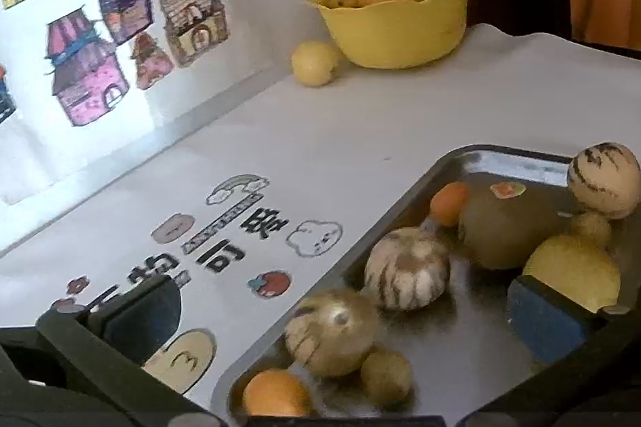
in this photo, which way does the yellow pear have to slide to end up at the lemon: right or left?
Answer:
left
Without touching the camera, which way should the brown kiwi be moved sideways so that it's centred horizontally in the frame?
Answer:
left
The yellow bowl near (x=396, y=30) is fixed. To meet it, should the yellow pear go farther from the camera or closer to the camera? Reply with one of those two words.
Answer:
farther
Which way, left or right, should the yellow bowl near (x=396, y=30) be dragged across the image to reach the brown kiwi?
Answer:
right
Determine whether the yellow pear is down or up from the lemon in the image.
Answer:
down
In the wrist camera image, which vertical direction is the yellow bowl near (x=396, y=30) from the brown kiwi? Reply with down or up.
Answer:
up
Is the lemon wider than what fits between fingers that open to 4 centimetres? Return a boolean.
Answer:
true
